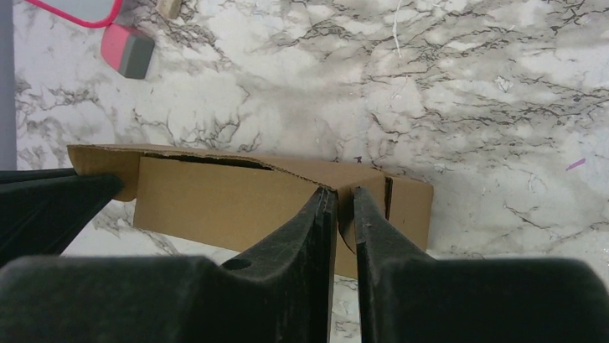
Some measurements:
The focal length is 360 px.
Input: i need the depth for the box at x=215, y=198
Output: Somewhere near 21.1 centimeters.
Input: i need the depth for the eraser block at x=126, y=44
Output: Somewhere near 34.8 centimeters.
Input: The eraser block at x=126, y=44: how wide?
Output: Something like 5.3 centimeters.
